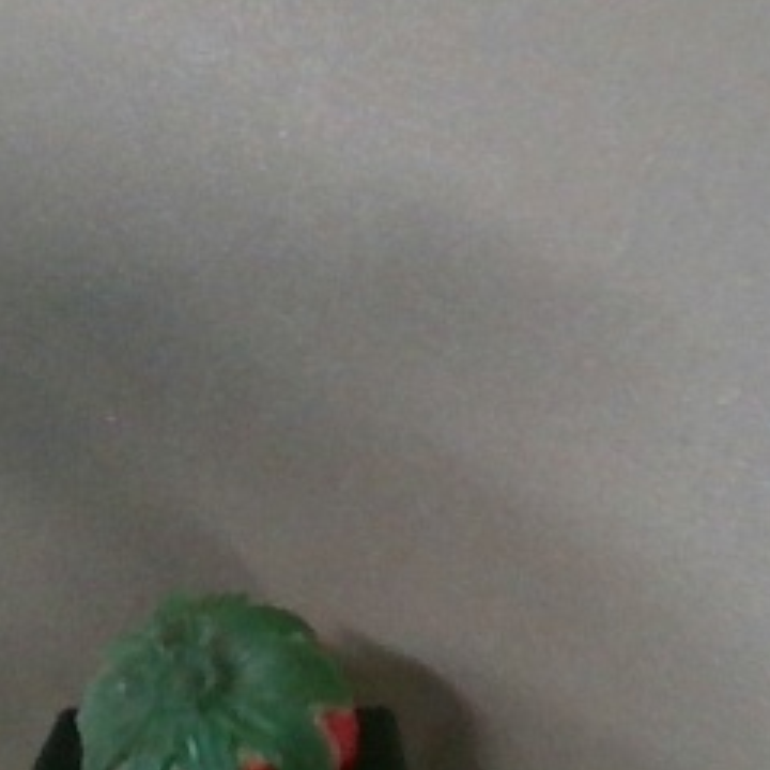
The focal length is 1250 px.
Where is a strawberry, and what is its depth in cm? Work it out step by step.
Position in the image: (219, 717)
Edges: (81, 741), (357, 741)
Apparent span = 357 - 81 = 276 px
Real span ≈ 3.1 cm
Depth = focal length * real span / apparent span = 1250 * 3.1 / 276 = 14.0 cm
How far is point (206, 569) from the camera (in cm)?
16.7
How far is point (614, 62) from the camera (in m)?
0.158
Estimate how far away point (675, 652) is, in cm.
15.1
